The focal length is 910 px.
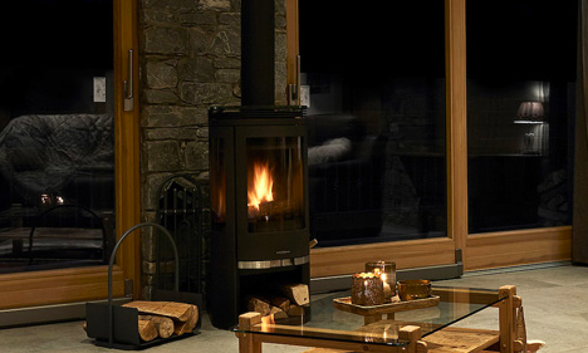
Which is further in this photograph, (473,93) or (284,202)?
(473,93)

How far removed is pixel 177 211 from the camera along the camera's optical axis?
16.0ft

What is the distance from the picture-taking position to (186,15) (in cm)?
486

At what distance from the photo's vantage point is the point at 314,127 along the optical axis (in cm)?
556

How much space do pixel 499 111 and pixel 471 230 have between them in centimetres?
85

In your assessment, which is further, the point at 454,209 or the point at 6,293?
the point at 454,209

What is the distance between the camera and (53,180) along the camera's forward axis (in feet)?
15.9

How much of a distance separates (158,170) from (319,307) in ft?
5.97

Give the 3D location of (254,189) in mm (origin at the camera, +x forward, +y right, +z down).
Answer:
(4447, -191, 60)

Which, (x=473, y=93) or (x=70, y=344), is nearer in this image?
(x=70, y=344)

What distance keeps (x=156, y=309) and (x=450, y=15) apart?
9.35 ft

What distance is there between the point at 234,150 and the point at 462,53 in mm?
2173

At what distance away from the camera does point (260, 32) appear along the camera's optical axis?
4617 millimetres

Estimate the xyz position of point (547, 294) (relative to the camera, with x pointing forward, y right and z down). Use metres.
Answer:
(5.23, 1.46, 0.68)

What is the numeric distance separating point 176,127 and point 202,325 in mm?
1055

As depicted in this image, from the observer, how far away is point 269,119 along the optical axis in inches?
175

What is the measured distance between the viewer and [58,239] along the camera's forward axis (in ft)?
16.0

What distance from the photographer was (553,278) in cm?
581

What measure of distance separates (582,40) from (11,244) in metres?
3.91

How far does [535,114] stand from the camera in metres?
6.33

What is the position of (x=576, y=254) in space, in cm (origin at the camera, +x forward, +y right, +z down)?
(629, 196, 54)
